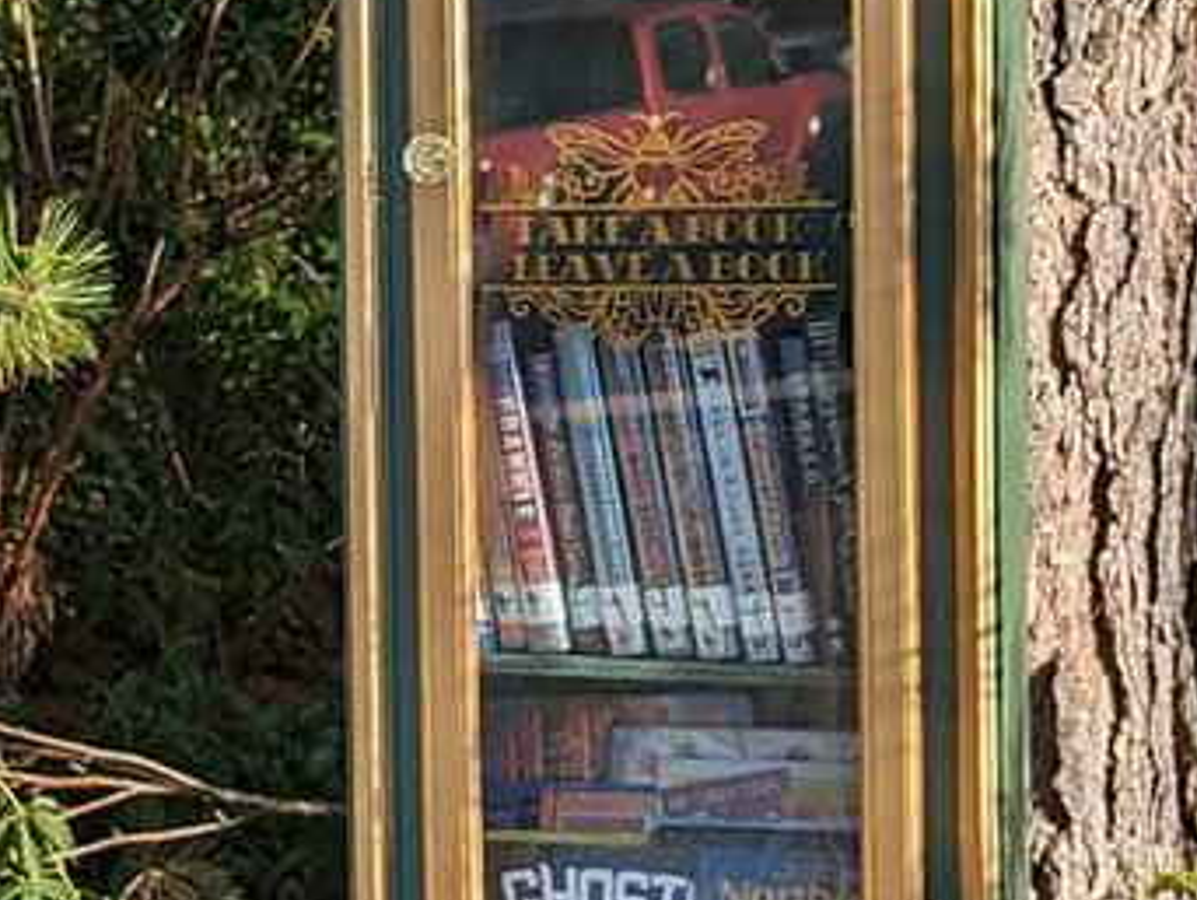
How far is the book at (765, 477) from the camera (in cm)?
280.5
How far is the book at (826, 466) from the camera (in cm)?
277.0
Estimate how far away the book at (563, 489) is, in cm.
284.6
